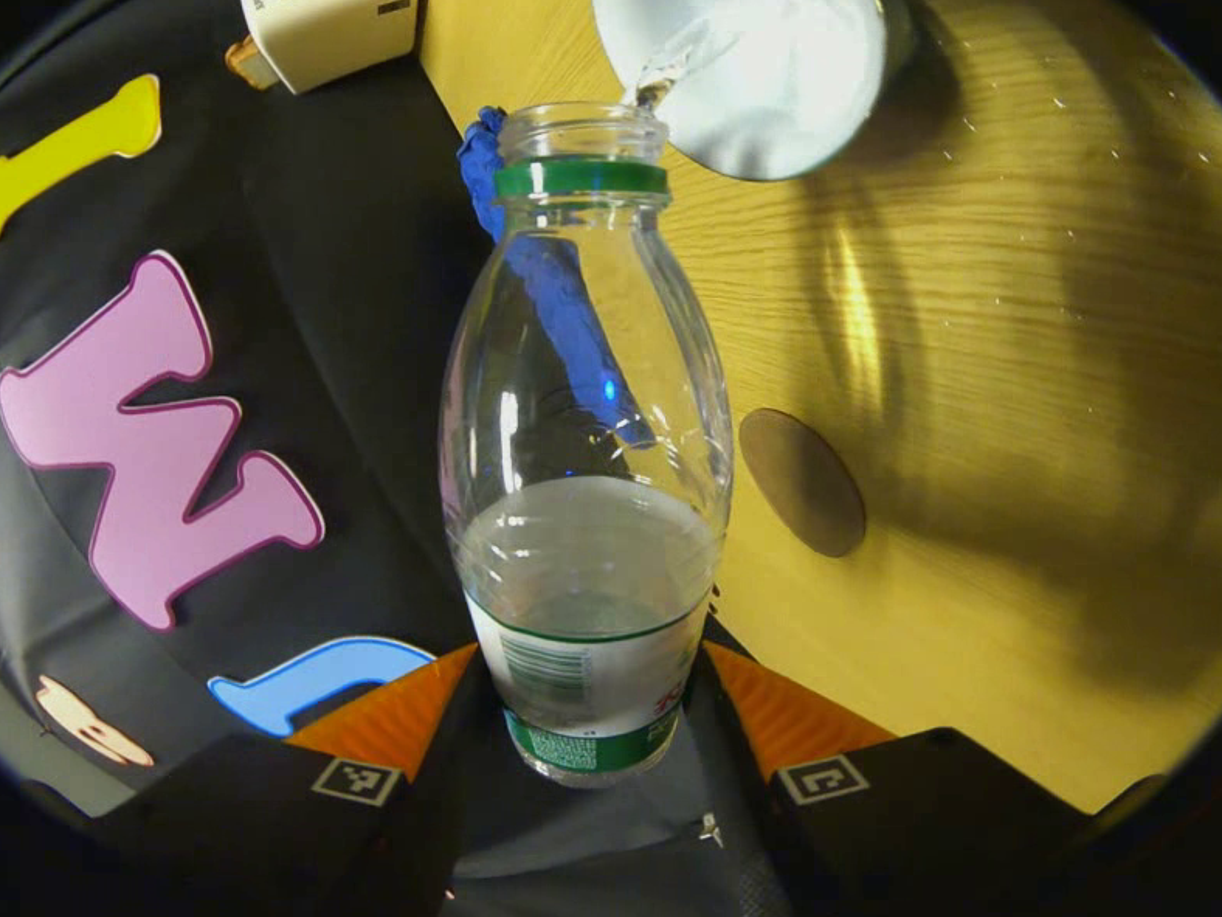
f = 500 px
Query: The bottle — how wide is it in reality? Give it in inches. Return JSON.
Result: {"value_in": 2.0}
